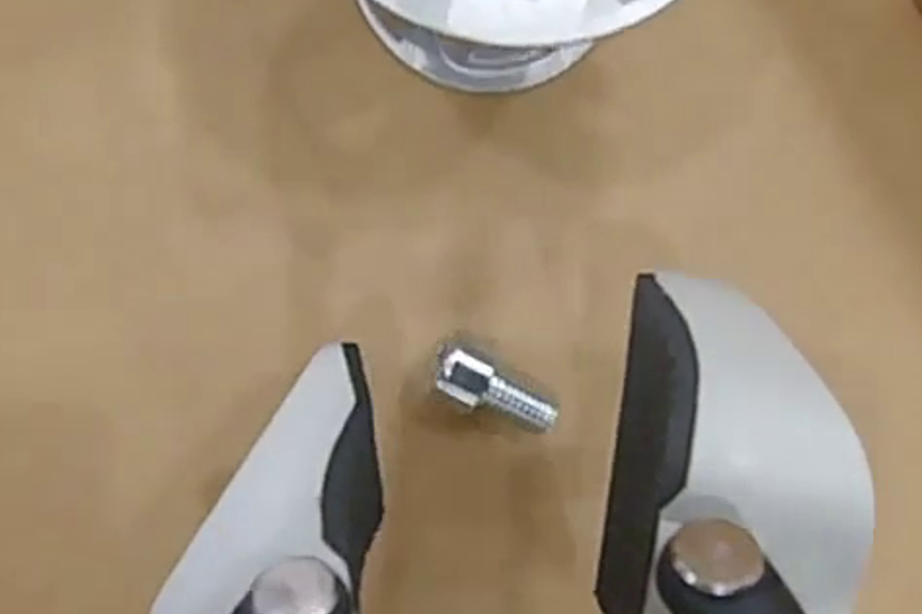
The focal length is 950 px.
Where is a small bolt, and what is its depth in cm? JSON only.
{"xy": [470, 377], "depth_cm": 15.1}
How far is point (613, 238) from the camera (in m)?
0.161
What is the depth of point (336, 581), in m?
0.088
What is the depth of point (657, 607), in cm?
8.9
